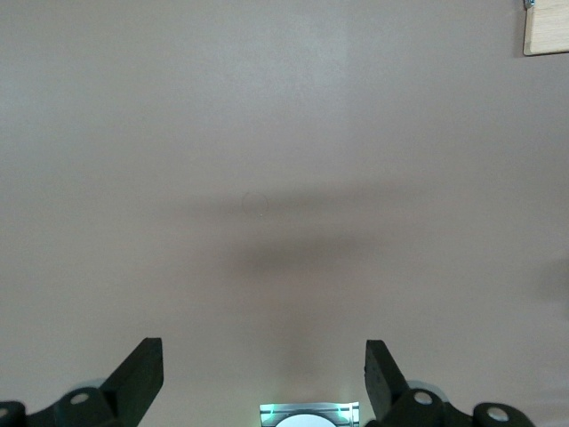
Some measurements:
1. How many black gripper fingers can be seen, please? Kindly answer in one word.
Two
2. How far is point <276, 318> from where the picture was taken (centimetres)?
62.1 centimetres
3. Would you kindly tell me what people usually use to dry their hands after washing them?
A towel
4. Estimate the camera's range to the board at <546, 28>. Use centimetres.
47.8 centimetres
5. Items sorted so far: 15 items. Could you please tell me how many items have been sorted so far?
So far, 15 items have been sorted.
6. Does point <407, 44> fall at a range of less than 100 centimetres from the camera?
yes
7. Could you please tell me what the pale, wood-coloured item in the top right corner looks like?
The corner of a wooden board
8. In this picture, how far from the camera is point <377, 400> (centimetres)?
13.0 centimetres
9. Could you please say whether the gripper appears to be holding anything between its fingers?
No, it appears empty
